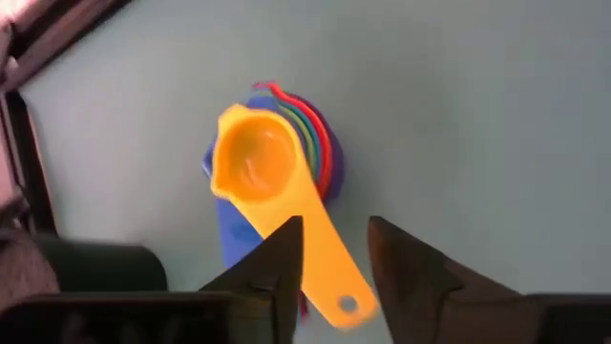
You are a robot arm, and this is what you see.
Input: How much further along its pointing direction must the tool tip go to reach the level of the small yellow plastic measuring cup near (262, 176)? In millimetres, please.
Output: 65 millimetres
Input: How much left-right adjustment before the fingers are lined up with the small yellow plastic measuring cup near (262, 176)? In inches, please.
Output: left: 1.4 inches
